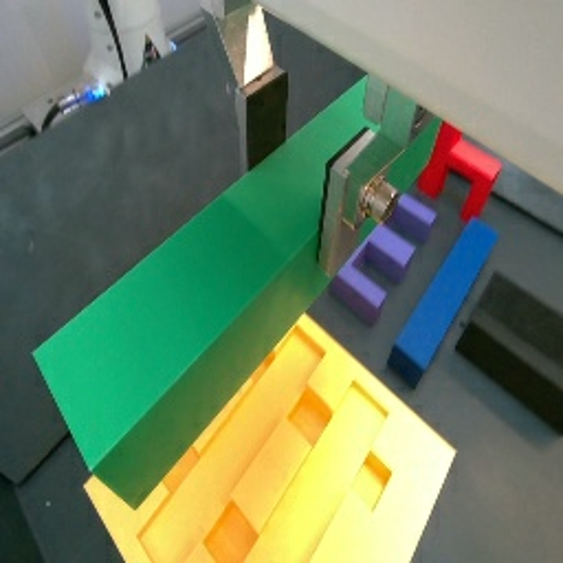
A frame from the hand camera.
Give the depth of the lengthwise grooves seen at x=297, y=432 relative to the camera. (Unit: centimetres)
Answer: Around 31.1 cm.
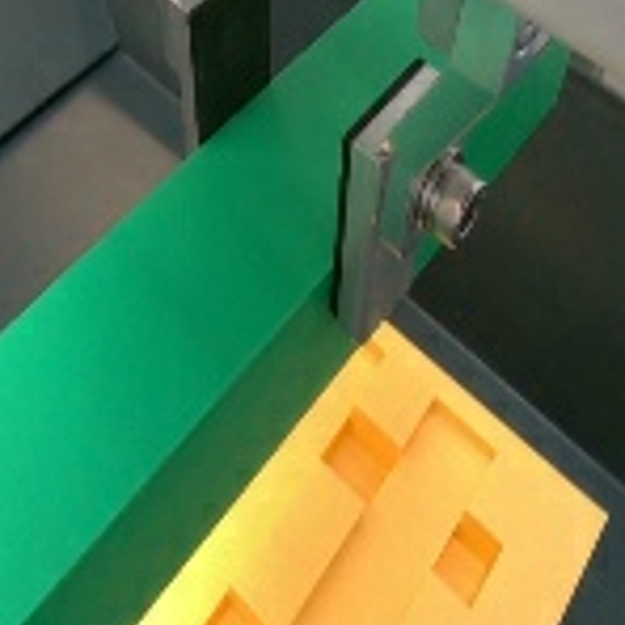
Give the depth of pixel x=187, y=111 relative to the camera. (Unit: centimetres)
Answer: Around 13.9 cm.
